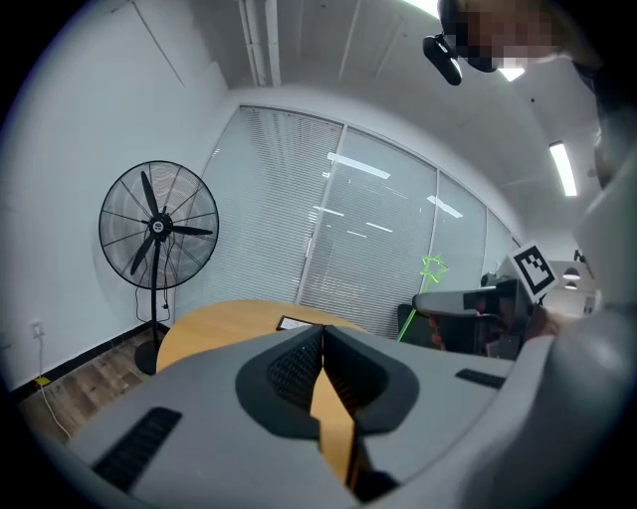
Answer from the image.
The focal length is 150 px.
| deeper object, the spot at (221, 151) vs the spot at (197, 343) | the spot at (221, 151) |
| nearer to lens (the spot at (374, 343) / the spot at (341, 154)) | the spot at (374, 343) |
| the spot at (341, 154) to the spot at (197, 343) straight line | 1530mm |
| sensor-to-spot at (318, 119) distance | 1147mm |
| the spot at (318, 119) → the spot at (299, 217) length | 999mm |
| camera depth of the spot at (337, 217) | 1166mm |
